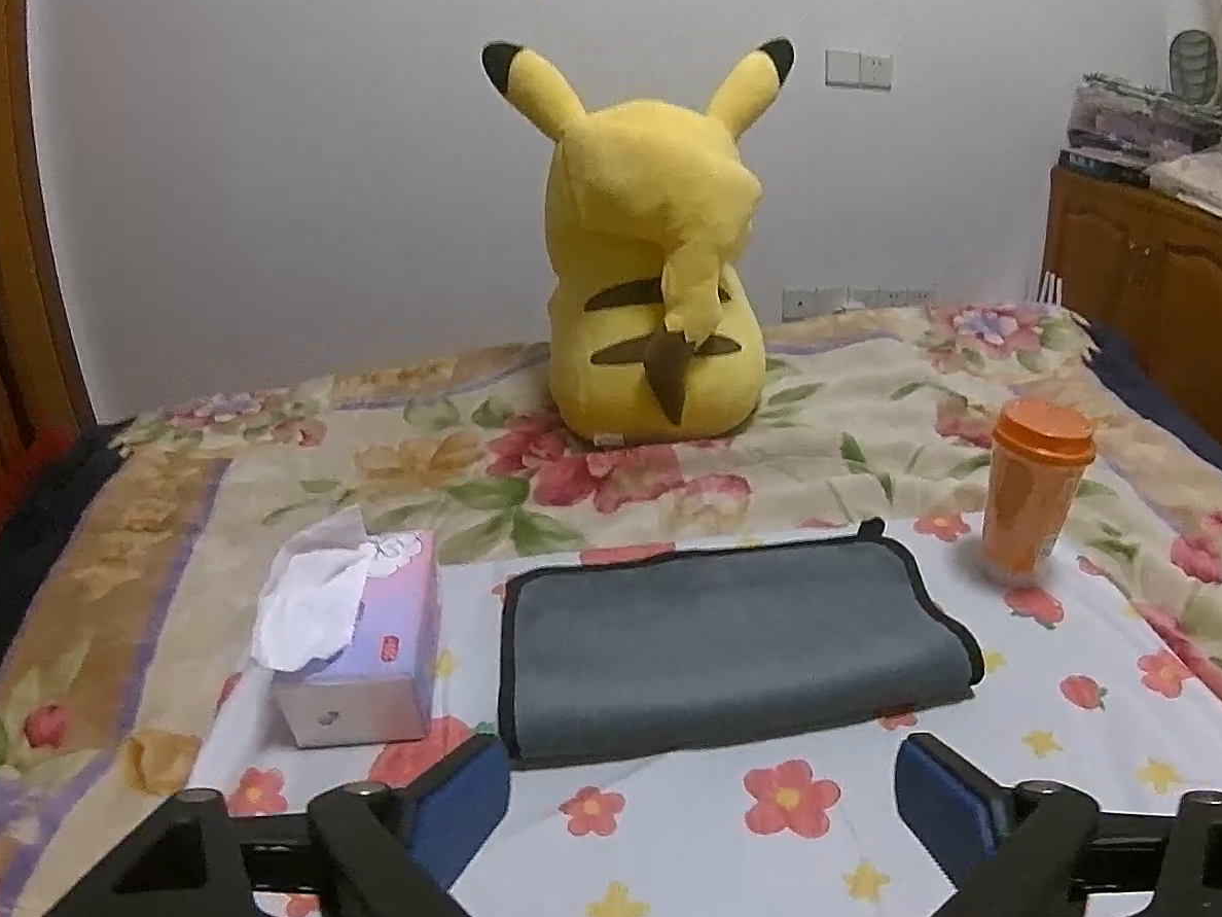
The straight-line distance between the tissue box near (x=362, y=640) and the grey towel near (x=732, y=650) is 9 inches.
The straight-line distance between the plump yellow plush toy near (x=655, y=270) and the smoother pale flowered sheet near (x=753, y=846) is 22 inches.
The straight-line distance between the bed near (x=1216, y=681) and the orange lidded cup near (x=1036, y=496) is 8 inches.
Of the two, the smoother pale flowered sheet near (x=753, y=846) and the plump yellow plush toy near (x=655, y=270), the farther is the plump yellow plush toy.
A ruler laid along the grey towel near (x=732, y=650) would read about 12 inches.
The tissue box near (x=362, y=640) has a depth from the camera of 17 inches.
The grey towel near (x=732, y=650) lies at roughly 20 inches from the camera.
